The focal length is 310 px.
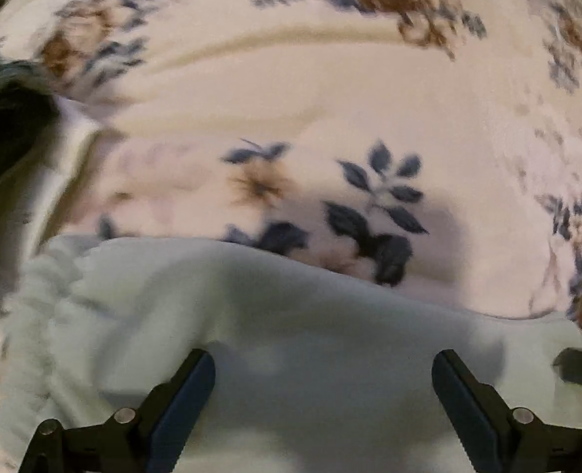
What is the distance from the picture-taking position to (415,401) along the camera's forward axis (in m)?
0.13

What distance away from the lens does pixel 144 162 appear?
0.548 feet

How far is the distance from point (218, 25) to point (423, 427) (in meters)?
0.31

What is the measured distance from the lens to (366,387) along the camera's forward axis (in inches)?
5.09

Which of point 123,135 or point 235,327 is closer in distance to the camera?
point 235,327

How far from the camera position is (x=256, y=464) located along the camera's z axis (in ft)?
0.38

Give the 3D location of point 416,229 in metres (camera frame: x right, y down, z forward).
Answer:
(0.073, -0.005, 0.166)

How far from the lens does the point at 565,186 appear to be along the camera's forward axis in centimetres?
18.4

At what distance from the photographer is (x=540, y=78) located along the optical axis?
0.695ft

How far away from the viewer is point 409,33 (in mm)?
207

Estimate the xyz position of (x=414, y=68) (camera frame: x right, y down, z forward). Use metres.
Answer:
(0.093, -0.135, 0.198)

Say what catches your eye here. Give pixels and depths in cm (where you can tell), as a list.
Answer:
- floral blanket (319, 78): 18.9 cm
- gathered elastic band (31, 327)

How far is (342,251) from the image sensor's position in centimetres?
16.0

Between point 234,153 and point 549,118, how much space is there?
0.29m

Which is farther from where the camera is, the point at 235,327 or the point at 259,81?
the point at 259,81

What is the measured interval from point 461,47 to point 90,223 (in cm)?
33.3

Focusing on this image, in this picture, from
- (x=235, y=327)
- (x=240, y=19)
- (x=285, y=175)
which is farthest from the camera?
(x=240, y=19)

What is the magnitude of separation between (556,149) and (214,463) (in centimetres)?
35.6
